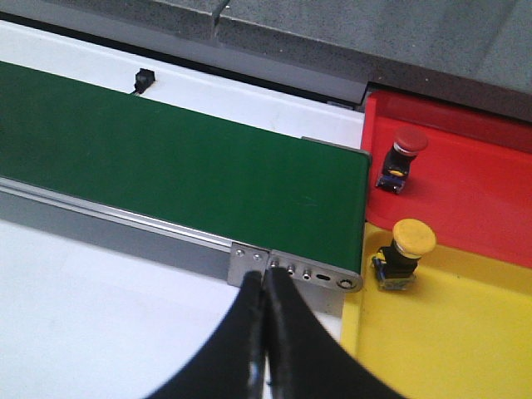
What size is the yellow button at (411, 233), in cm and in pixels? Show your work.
Real size: about 3.6 cm
Opposite edges: (405, 219), (422, 254)
Size in pixels = sqrt((422 - 405)^2 + (254 - 219)^2) = 39 px
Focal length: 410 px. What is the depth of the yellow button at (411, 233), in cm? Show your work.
Depth = focal length * real size / size in pixels = 410 * 3.6 / 39 = 37.8 cm
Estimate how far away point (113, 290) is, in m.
0.378
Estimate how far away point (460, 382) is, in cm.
35.7
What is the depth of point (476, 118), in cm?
56.1
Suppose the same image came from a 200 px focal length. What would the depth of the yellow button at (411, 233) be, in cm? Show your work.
Depth = focal length * real size / size in pixels = 200 * 3.6 / 39 = 18.5 cm
